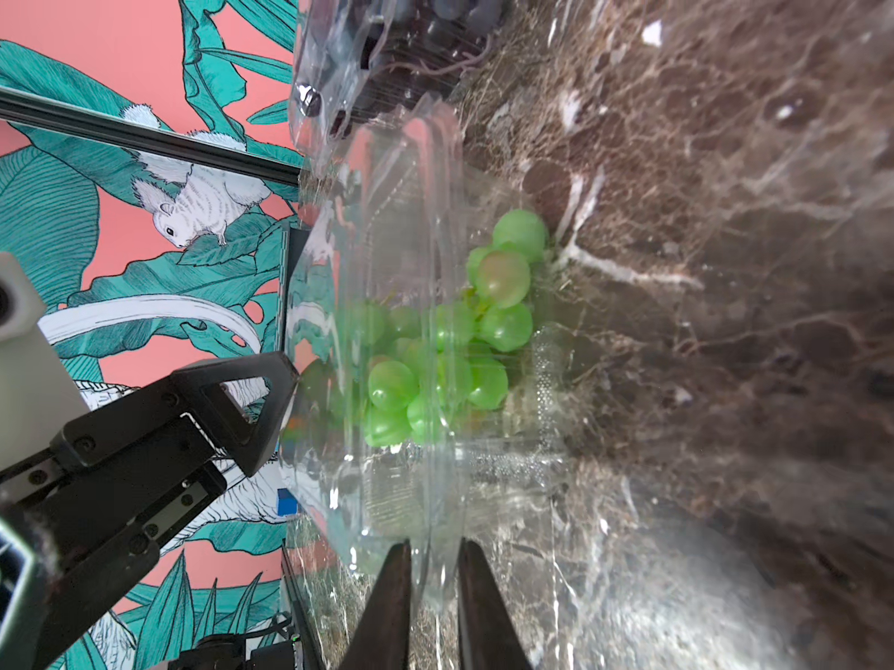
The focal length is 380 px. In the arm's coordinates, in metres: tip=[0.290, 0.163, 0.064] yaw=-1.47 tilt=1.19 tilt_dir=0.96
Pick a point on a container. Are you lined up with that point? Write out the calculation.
Container: at (377, 52)
Where the gripper would land if lowered vertically: (588, 531)
Gap right in the image: about -0.037 m
Gap up in the image: about 0.173 m
Image right, in the arm's axes = (cos(yaw), sin(yaw)) = (cos(-1.47), sin(-1.47)) = (0.101, -0.995)
Image up, in the arm's axes = (-sin(yaw), cos(yaw)) = (0.995, 0.101)
Move = gap right * image right + gap up * image up = -0.037 * (0.101, -0.995) + 0.173 * (0.995, 0.101) = (0.168, 0.054) m
Goal = tip + move = (0.290, 0.163) + (0.168, 0.054) = (0.458, 0.217) m
Length of the move = sqrt(0.168^2 + 0.054^2) = 0.176 m
Lined up (within 0.02 m)? 0.176 >= 0.02, so no
